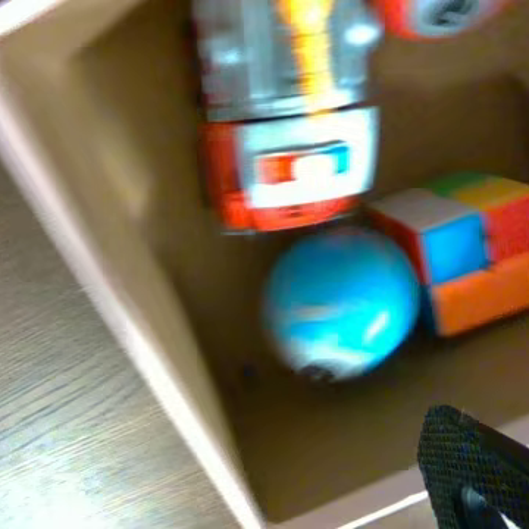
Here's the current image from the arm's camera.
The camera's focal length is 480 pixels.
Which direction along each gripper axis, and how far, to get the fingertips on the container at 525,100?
14.8 cm to the right, 4.5 cm up, 15.3 cm forward
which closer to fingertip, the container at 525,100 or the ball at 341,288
the ball
